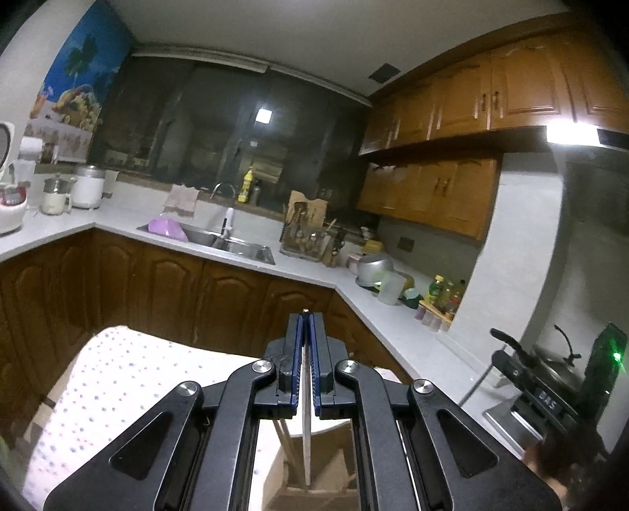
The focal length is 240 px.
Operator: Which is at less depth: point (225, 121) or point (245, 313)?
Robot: Point (245, 313)
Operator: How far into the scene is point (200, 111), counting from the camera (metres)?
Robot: ~1.56 metres
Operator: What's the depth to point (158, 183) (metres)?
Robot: ~1.47 metres
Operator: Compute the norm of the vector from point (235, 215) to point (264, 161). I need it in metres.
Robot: ~0.50 metres
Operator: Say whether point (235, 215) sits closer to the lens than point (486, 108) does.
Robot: No
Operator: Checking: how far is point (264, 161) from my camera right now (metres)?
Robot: ~1.77 metres
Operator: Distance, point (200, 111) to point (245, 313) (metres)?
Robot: ~1.58 metres
